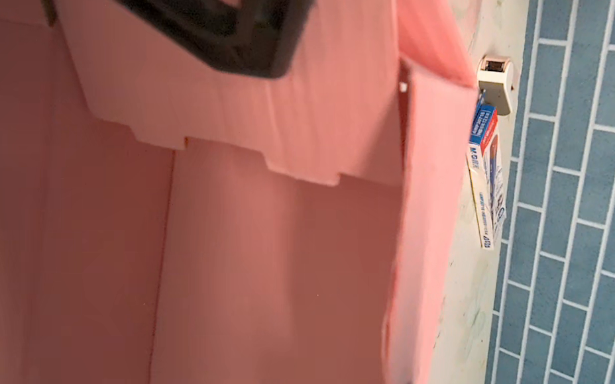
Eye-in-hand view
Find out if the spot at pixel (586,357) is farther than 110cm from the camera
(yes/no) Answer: no
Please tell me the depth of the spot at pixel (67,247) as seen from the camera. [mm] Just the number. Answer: 141
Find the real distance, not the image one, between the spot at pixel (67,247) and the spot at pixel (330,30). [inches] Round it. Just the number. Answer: 4
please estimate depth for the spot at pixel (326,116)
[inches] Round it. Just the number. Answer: 3
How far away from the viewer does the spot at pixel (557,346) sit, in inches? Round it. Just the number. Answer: 26
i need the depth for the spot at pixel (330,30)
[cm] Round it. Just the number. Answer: 7
